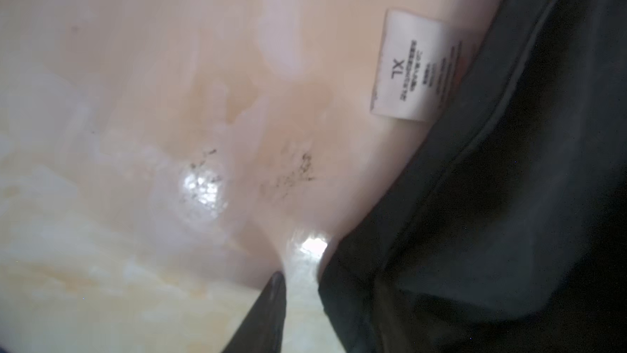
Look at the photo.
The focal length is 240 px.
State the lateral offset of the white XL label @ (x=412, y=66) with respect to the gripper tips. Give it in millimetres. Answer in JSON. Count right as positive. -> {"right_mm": 29}
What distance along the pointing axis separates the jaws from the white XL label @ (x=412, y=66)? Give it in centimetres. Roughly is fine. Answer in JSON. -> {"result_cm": 2}
